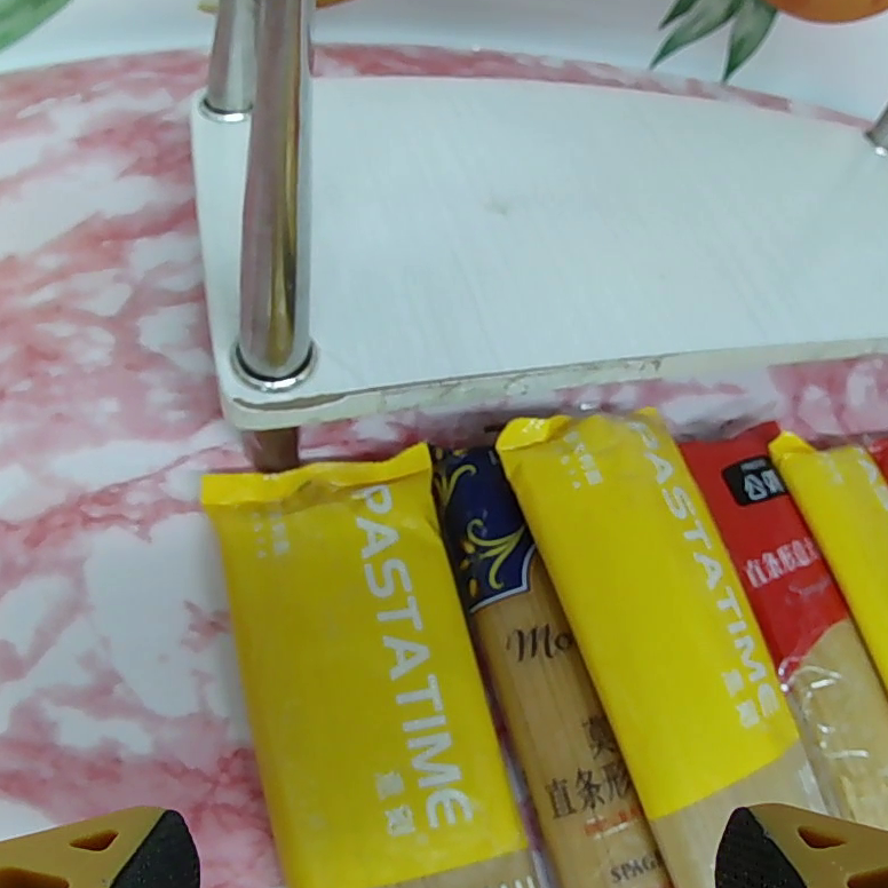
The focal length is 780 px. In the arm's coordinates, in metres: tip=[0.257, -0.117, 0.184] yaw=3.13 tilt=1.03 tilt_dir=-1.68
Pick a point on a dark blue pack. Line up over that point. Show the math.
Dark blue pack: at (576, 706)
Where the gripper would land: (331, 865)
Error right in the picture ≈ 0.084 m
Error up in the picture ≈ 0.056 m
Picture right, in the arm's axes = (cos(yaw), sin(yaw)) = (cos(3.13), sin(3.13)) = (-1.000, 0.012)
Picture up, in the arm's axes = (-sin(yaw), cos(yaw)) = (-0.012, -1.000)
Move = error right × picture right + error up × picture up = 0.084 × (-1.000, 0.012) + 0.056 × (-0.012, -1.000) = (-0.085, -0.055) m
New position = tip + move = (0.257, -0.117) + (-0.085, -0.055) = (0.172, -0.172) m
Distance to move = √((-0.085)² + (-0.055)²) = 0.101 m
Lined up already (within 0.02 m)? 0.101 ≥ 0.02, so no
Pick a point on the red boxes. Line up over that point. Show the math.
Red boxes: at (766, 568)
Where the gripper would land: (331, 865)
Error right in the picture ≈ 0.175 m
Error up in the picture ≈ 0.112 m
Picture right, in the arm's axes = (cos(yaw), sin(yaw)) = (cos(3.13), sin(3.13)) = (-1.000, 0.012)
Picture up, in the arm's axes = (-sin(yaw), cos(yaw)) = (-0.012, -1.000)
Move = error right × picture right + error up × picture up = 0.175 × (-1.000, 0.012) + 0.112 × (-0.012, -1.000) = (-0.176, -0.110) m
New position = tip + move = (0.257, -0.117) + (-0.176, -0.110) = (0.081, -0.227) m
Distance to move = √((-0.176)² + (-0.110)²) = 0.208 m
Lined up already (within 0.02 m)? 0.208 ≥ 0.02, so no
